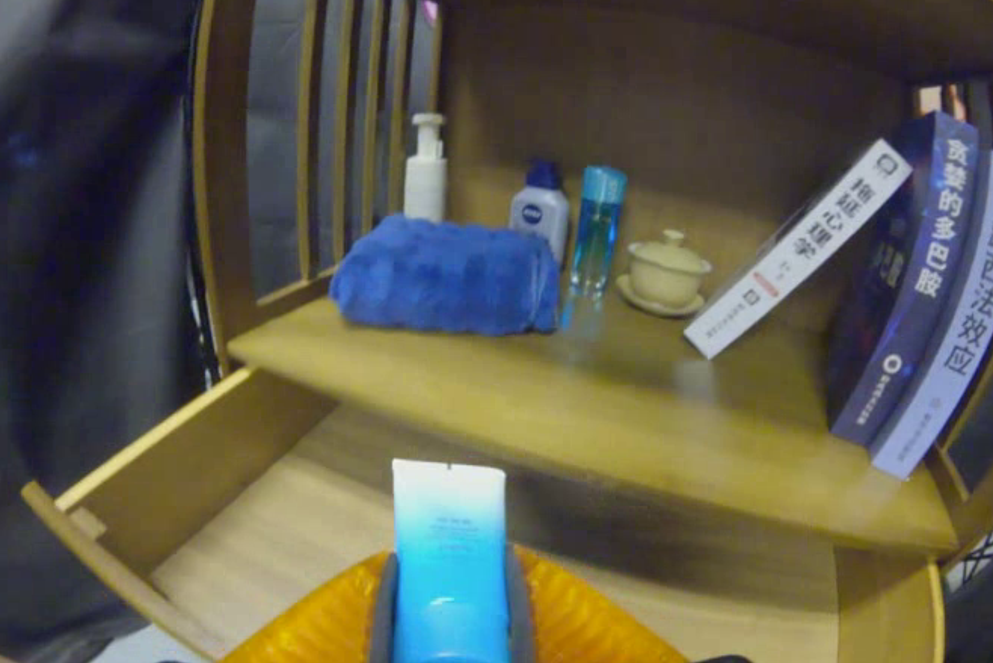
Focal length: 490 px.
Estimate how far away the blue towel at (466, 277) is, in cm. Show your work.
Real span ~ 15.6 cm
Edges: (340, 266), (557, 285)
Apparent span = sqrt((557 - 340)**2 + (285 - 266)**2) = 218 px
Distance from the camera = focal length * real span / apparent span = 490 * 15.6 / 218 = 35.1 cm
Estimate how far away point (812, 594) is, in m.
0.269
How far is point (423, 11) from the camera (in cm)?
39.5
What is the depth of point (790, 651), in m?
0.229
